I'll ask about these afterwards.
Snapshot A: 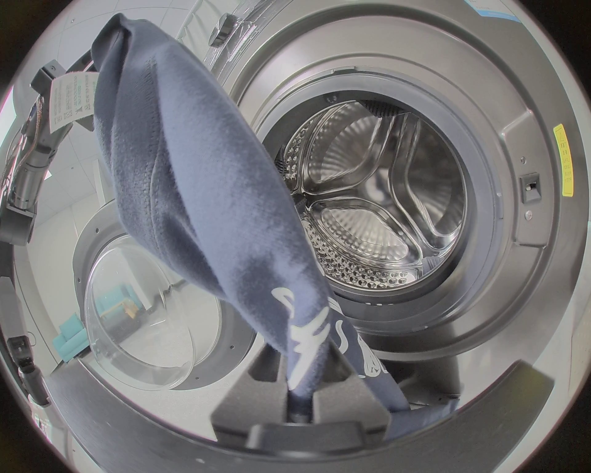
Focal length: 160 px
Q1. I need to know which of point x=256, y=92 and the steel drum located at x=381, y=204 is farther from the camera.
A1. steel drum located at x=381, y=204

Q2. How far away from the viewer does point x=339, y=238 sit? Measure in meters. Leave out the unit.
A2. 0.533

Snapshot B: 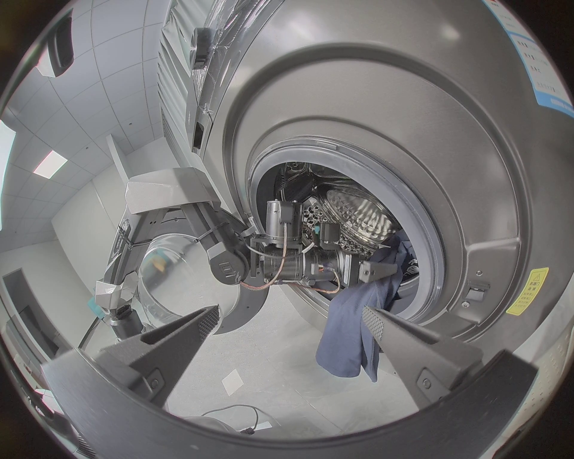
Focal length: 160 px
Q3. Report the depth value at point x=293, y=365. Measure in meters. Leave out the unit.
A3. 0.459

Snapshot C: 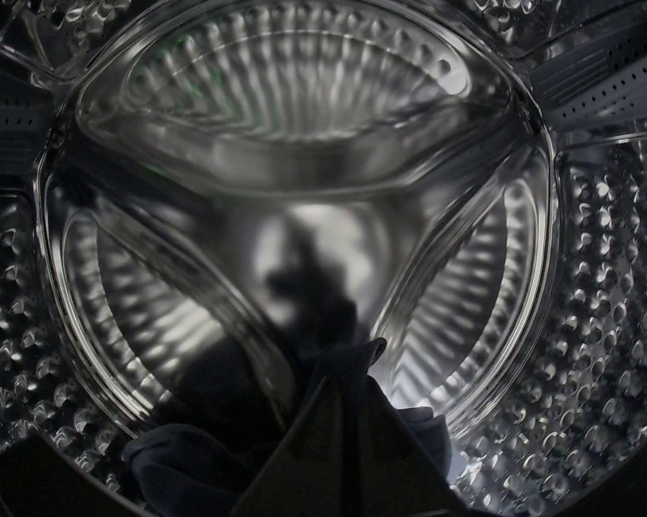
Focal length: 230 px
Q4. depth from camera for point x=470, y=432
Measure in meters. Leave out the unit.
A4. 0.178

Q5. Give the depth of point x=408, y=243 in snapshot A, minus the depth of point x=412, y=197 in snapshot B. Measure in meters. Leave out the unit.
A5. 0.299

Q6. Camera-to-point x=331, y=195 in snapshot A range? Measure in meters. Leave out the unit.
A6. 0.472

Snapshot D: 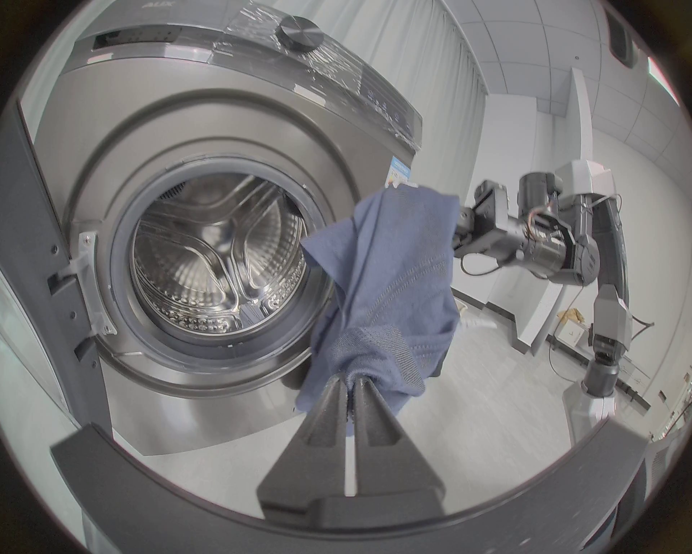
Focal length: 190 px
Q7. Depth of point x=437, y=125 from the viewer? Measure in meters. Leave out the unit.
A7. 1.137

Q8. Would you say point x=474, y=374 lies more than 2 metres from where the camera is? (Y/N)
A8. N

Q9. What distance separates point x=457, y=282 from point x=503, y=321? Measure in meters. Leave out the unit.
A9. 0.749

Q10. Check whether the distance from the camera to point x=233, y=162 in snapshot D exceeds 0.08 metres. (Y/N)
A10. Y

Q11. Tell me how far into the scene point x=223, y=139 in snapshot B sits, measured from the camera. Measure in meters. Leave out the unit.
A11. 0.213

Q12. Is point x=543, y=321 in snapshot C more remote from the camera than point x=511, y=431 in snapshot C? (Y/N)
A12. Y

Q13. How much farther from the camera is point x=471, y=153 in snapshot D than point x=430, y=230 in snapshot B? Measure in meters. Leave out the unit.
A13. 1.585

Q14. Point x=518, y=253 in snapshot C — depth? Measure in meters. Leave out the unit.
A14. 0.188

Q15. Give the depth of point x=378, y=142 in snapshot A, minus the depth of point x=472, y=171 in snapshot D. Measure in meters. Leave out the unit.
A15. -1.540

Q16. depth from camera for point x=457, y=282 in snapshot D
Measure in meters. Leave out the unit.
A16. 2.189

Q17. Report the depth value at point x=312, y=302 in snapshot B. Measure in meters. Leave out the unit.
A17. 0.391

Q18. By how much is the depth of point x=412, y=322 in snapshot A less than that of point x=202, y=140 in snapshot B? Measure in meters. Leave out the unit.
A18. 0.115

